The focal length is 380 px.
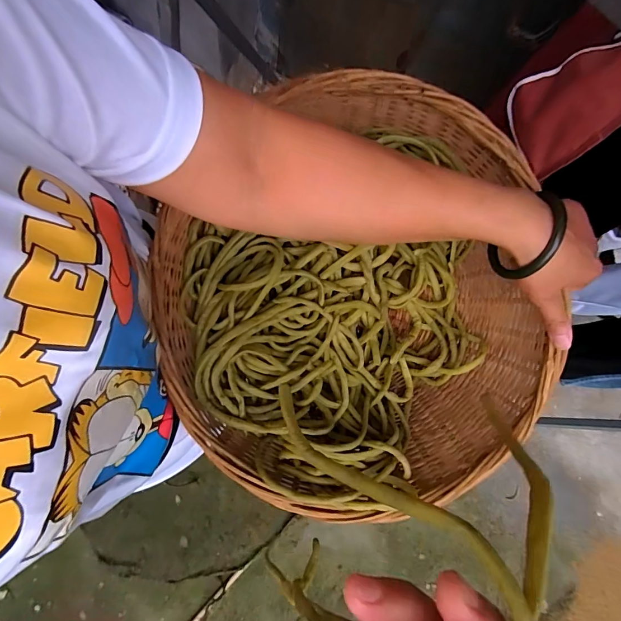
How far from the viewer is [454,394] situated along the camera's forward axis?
44.6 centimetres

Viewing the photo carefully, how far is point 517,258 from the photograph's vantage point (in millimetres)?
294

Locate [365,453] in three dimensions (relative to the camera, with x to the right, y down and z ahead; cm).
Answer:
(5.7, 14.8, 38.8)

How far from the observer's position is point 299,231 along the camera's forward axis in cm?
28.7

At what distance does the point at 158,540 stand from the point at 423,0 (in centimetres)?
191.2

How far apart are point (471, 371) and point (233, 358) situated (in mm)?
276

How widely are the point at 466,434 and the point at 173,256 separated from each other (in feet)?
1.214

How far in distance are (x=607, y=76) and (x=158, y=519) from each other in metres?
1.518

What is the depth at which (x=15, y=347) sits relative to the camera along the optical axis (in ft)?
0.554

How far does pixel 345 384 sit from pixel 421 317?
0.430 ft

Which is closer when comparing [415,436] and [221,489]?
[415,436]

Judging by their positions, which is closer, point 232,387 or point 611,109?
point 232,387

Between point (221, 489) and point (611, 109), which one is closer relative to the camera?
point (611, 109)

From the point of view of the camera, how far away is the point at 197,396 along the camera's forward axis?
383mm

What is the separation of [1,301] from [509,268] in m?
0.336

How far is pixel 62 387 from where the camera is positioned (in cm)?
19.3

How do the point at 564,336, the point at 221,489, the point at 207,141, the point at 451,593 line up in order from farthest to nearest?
the point at 221,489, the point at 564,336, the point at 207,141, the point at 451,593

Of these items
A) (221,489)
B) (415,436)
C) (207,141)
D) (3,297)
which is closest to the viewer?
(3,297)

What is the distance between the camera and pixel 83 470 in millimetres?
210

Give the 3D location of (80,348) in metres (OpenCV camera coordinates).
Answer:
(-0.117, 0.020, 0.196)

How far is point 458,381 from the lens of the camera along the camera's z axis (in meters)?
0.449

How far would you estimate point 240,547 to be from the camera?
4.016 ft

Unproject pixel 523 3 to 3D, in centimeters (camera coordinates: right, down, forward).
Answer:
(60.3, -86.5, 107.0)
